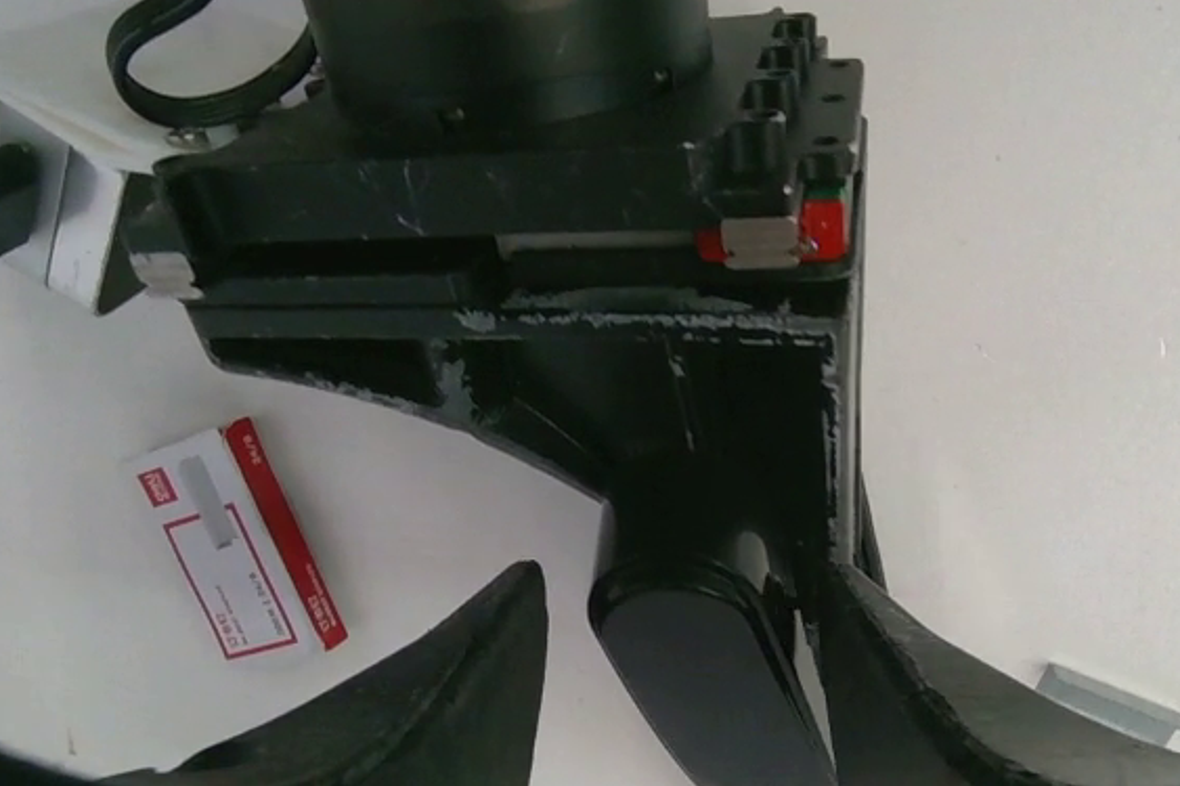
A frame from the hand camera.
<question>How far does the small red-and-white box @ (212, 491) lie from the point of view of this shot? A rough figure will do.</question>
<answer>24 cm.</answer>
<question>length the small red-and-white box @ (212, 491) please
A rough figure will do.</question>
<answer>6 cm.</answer>
